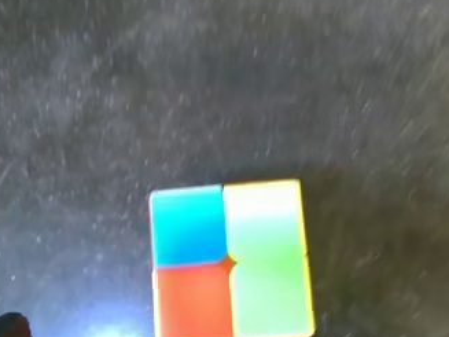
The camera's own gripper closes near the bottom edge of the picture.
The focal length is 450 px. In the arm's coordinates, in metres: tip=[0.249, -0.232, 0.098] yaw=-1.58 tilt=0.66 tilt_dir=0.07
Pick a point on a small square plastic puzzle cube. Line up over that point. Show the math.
Small square plastic puzzle cube: pixel (228, 241)
Where the gripper would land: (252, 308)
Gap right in the picture ≈ -0.008 m
Gap up in the picture ≈ 0.020 m
Picture right, in the arm's axes = (cos(yaw), sin(yaw)) = (cos(-1.58), sin(-1.58)) = (-0.009, -1.000)
Picture up, in the arm's axes = (-sin(yaw), cos(yaw)) = (1.000, -0.009)
Move = gap right * picture right + gap up * picture up = -0.008 * (-0.009, -1.000) + 0.020 * (1.000, -0.009) = (0.020, 0.008) m
New position = tip + move = (0.249, -0.232) + (0.020, 0.008) = (0.269, -0.224) m
Distance to move = sqrt(0.020^2 + 0.008^2) = 0.022 m
Lined up before moving (within 0.02 m)? 0.022 >= 0.02, so no
